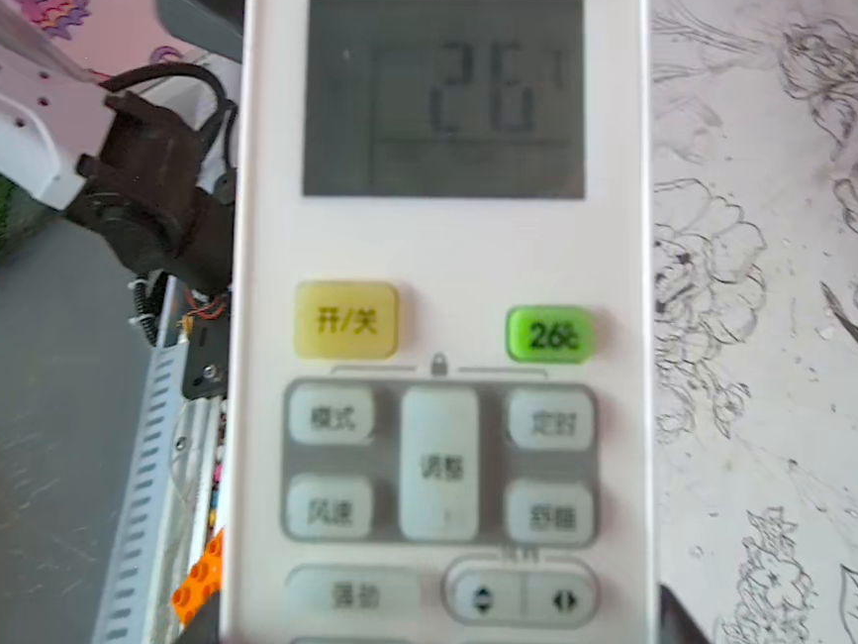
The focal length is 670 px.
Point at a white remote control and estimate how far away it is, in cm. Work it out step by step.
Location: (438, 550)
Opposite edges: (232, 370), (650, 370)
Size in pixels = 650 - 232 = 418 px
Actual size ≈ 5.3 cm
Distance from the camera = focal length × actual size / size in pixels = 670 × 5.3 / 418 = 8.5 cm
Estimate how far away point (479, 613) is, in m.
0.082
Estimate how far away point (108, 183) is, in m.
0.409
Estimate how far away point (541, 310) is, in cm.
8.5
